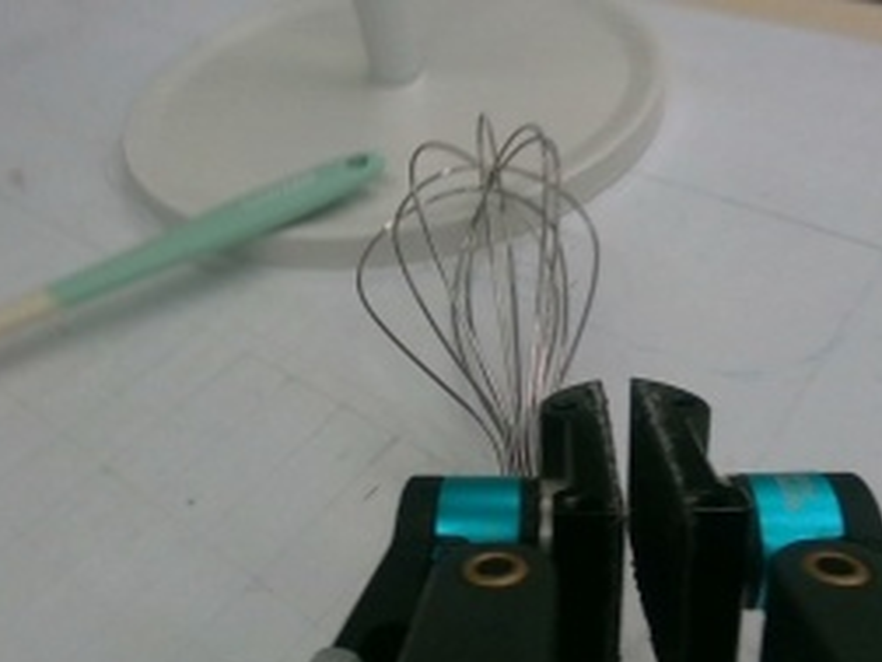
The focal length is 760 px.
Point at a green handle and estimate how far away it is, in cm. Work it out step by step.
Position in the image: (267, 208)
Endpoints: (50, 296), (382, 163)
Size in the image = √((382 - 50)² + (296 - 163)²) = 358 px
Physical size ≈ 10.3 cm
Depth = focal length · physical size / size in the image = 760 · 10.3 / 358 = 21.9 cm
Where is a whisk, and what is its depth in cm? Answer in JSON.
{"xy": [498, 271], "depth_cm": 23.2}
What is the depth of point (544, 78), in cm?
28.5
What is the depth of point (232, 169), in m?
0.259
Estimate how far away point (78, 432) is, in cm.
20.1
